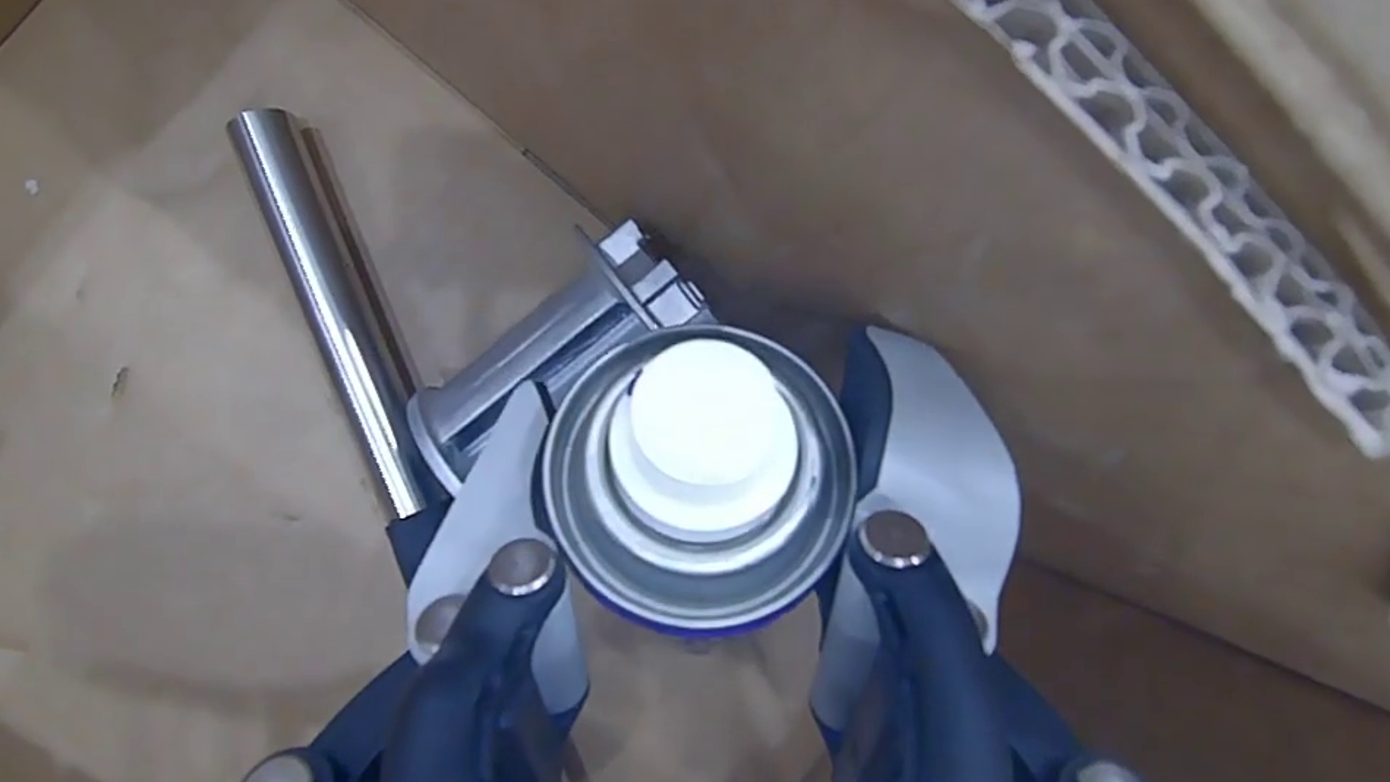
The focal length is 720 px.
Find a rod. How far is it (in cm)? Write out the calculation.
Position in the image: (296, 195)
Opposite edges: (261, 108), (425, 505)
Apparent size = √((425 − 261)² + (505 − 108)²) = 430 px
True size ≈ 10.0 cm
Distance from the camera = focal length × true size ÷ apparent size = 720 × 10.0 ÷ 430 = 16.7 cm
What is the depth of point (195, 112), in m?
0.167
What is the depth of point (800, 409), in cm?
9.6
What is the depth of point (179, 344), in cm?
16.8
